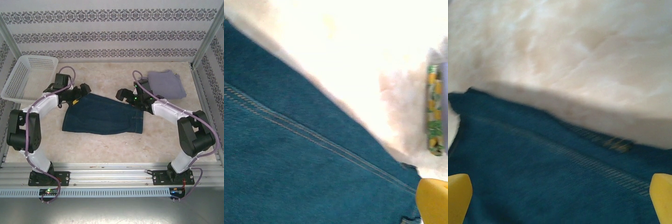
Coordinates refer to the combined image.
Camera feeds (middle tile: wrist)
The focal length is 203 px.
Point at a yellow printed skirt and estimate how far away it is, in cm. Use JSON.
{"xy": [434, 112], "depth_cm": 40.0}
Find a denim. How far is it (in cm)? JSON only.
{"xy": [256, 143], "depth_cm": 17.8}
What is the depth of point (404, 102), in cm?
34.9
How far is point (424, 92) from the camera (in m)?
0.40
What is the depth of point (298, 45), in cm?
20.4
